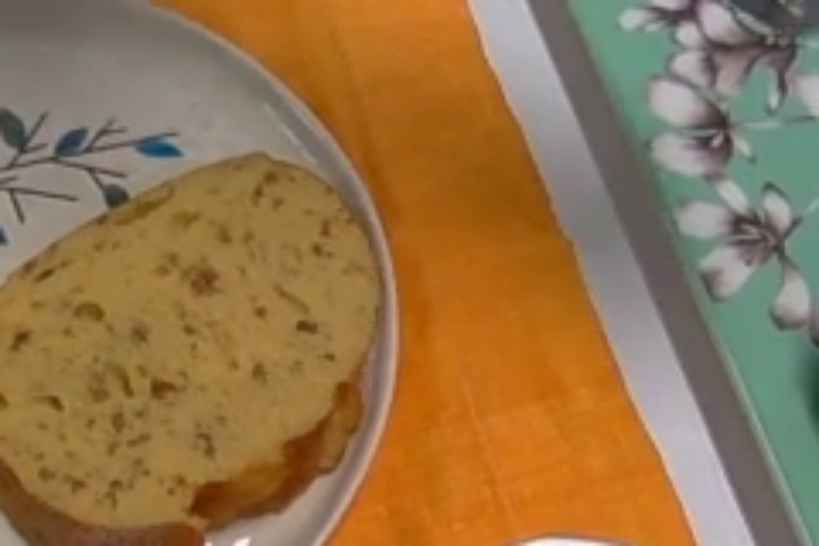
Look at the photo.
The width of the slice at pixel [155, 387] is 0.116 m.
The slice at pixel [155, 387] appears at a camera distance of 0.325 m.
